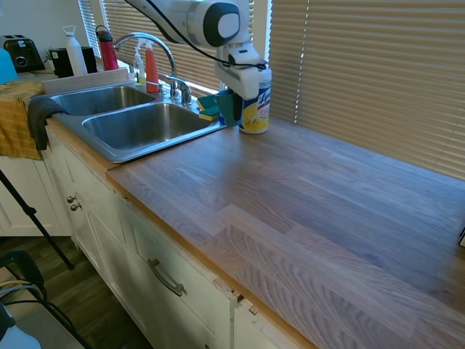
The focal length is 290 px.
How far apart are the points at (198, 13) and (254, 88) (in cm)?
20.6
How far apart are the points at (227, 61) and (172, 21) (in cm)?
15.2
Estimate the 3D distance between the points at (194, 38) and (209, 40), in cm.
4.1
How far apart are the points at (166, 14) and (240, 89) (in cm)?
23.3
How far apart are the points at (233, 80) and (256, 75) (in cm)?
8.3
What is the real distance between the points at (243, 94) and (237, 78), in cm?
4.2
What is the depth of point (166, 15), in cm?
61.9
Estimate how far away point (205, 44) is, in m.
0.62
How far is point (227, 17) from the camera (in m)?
0.59
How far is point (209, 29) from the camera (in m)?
0.58
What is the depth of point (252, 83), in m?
0.69
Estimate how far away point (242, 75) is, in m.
0.68
